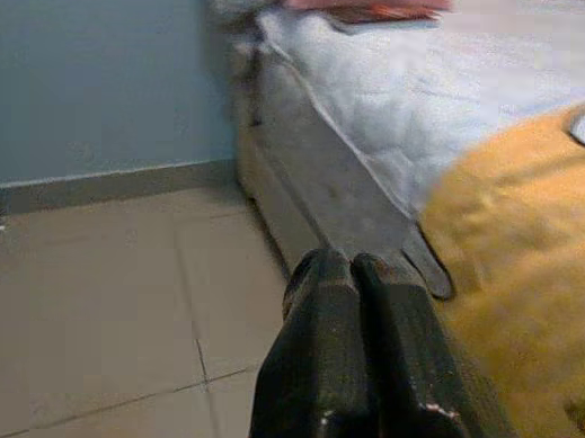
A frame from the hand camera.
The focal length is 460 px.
<question>How far off is the spot at pixel (x=490, y=205) from whoever took this picture?
A) 292.0 centimetres
B) 43.0 centimetres
C) 154.2 centimetres
D) 81.4 centimetres</question>
<answer>B)</answer>
<question>In this picture, how far from the camera is the spot at pixel (x=486, y=125)?
A) 97.0 centimetres
B) 27.6 centimetres
C) 51.8 centimetres
D) 181.7 centimetres</question>
<answer>C)</answer>
<question>Determine whether the yellow blanket near (x=542, y=297) or the spot at pixel (x=102, y=413) is closer to the camera.
A) the spot at pixel (x=102, y=413)
B) the yellow blanket near (x=542, y=297)</question>
<answer>B)</answer>
<question>Need the closer of the spot at pixel (x=472, y=319) and the spot at pixel (x=543, y=401) to the camera.
A) the spot at pixel (x=472, y=319)
B) the spot at pixel (x=543, y=401)</question>
<answer>B)</answer>
<question>Along the viewing direction, how far away is the spot at pixel (x=401, y=59)?
A) 11.8 centimetres
B) 21.5 centimetres
C) 70.9 centimetres
D) 39.0 centimetres</question>
<answer>C)</answer>
<question>Please report the distance between the lens and the spot at pixel (x=520, y=259).
A) 38.7 centimetres
B) 25.7 centimetres</question>
<answer>A)</answer>
